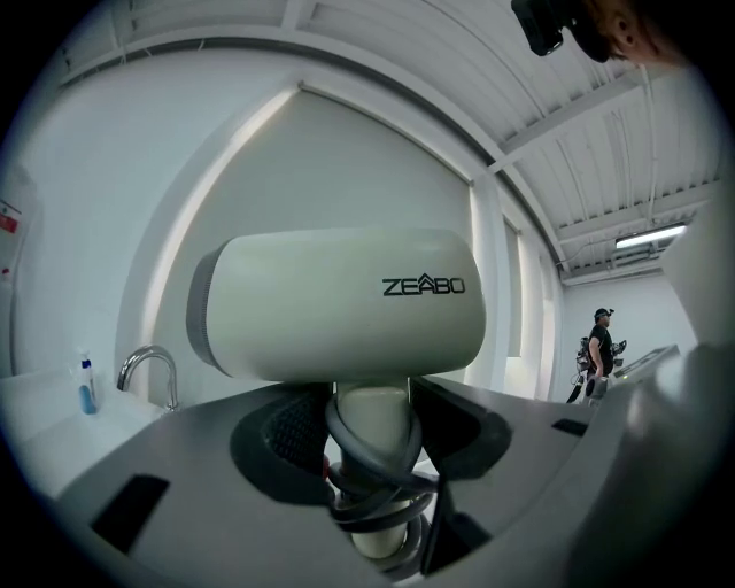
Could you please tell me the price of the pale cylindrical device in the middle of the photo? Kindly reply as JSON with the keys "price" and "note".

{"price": null, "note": "The price can't be told from the photo."}

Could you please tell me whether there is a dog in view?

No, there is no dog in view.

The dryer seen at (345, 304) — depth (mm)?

60

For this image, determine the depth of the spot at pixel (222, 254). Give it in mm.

62

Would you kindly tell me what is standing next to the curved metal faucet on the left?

A small bottle with a blue lower part is standing next to the faucet.

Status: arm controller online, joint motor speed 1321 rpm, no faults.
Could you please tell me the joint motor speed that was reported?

1321 rpm

